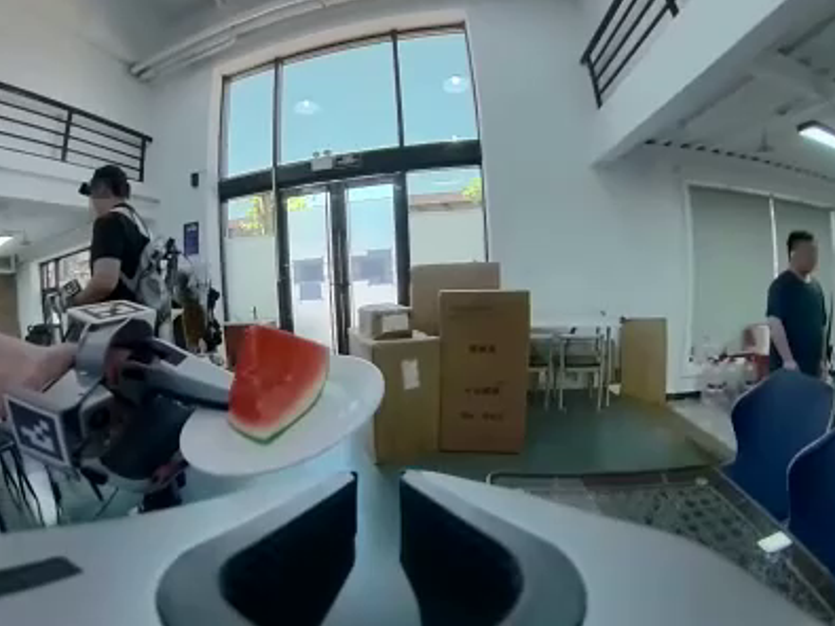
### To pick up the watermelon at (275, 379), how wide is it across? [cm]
5.8cm

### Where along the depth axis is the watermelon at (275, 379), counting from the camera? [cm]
20.4cm

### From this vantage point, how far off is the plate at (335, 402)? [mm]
212mm

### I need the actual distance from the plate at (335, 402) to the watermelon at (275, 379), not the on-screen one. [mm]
43mm

